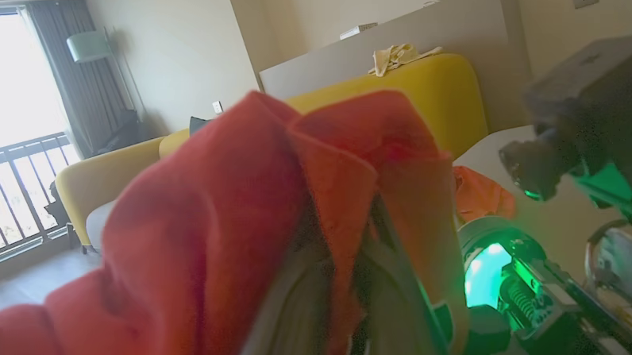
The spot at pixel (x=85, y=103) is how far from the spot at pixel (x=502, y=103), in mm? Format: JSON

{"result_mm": 3005}

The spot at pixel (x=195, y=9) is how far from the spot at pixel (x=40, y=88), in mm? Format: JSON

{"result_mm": 1656}

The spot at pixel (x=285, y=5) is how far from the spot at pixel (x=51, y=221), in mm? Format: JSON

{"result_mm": 2452}

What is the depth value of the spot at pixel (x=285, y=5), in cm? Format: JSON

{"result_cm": 217.3}

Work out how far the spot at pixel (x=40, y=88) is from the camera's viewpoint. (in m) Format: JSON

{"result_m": 3.115}

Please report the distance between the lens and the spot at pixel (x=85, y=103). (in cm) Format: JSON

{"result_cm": 308.3}

